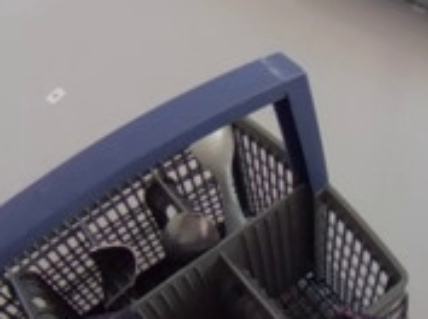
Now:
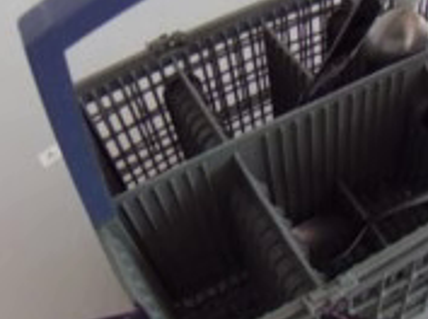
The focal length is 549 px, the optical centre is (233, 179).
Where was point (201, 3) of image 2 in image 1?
[64, 137]
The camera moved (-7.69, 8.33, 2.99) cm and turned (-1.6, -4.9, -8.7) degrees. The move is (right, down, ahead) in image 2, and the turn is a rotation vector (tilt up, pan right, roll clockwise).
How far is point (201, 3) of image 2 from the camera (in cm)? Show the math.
Same point in image 1: (64, 137)
Lens distortion: too large to triangulate
Depth by eye ≈ 46.7 cm
